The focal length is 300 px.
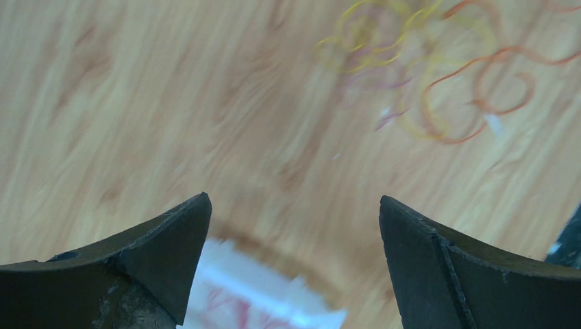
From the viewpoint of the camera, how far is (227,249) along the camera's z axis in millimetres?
323

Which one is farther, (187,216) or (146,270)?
(187,216)

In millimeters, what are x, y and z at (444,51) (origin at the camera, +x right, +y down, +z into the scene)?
(152, -118, 299)

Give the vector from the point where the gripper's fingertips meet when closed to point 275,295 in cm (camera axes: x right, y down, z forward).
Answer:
(-1.7, 9.9, 12.1)

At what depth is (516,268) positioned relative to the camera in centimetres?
6.7

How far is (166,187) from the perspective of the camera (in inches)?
13.85

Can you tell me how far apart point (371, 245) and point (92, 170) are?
34.6 cm

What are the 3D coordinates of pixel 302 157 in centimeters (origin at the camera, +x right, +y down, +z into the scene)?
(0.7, -1.1, 32.7)

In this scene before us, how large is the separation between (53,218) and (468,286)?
1.539ft

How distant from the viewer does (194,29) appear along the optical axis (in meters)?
0.334

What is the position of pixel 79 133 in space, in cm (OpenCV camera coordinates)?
(-26.8, -4.2, 36.3)

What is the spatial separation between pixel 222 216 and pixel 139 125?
0.147m

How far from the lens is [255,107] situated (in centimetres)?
33.0

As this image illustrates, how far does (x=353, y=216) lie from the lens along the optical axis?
1.061ft

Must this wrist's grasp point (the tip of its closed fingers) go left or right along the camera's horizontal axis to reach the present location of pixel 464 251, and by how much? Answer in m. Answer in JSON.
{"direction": "right", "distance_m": 0.049}

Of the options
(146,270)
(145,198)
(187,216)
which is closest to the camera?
(146,270)

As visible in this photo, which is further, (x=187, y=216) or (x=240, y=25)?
(x=240, y=25)

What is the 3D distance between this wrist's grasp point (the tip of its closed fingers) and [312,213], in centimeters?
18.4

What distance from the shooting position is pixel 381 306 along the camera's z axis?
12.82 inches

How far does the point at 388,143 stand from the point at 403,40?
0.107m

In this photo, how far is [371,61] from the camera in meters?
0.309

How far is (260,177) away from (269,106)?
80 millimetres

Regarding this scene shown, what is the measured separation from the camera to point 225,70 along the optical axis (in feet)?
1.089

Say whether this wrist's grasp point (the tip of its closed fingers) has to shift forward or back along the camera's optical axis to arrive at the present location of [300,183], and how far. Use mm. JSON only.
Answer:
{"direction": "forward", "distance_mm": 179}

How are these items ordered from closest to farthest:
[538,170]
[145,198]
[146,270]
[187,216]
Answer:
[146,270] < [187,216] < [538,170] < [145,198]

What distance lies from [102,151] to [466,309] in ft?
1.327

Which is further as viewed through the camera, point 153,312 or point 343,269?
point 343,269
